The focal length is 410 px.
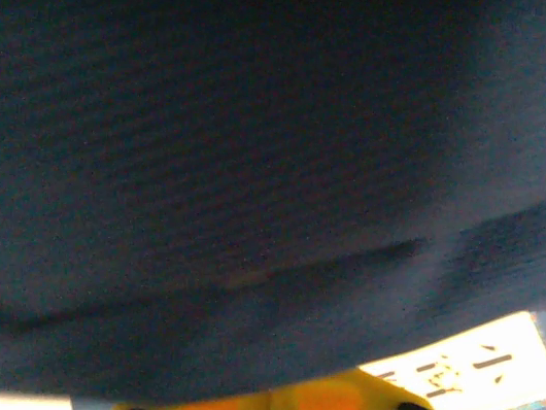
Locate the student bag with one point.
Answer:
[244,171]

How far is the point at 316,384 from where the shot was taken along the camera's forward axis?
72 mm

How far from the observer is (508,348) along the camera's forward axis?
0.468 ft

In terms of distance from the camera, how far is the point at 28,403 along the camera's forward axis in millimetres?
159

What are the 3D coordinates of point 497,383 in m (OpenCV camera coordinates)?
(0.078, 0.063, 0.141)

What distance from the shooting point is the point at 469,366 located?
143 mm

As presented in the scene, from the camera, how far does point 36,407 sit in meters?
0.160

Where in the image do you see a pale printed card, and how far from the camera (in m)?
[471, 372], 0.142 m

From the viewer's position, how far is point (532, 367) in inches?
5.55

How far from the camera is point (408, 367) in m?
0.144

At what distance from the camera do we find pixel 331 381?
0.072 metres
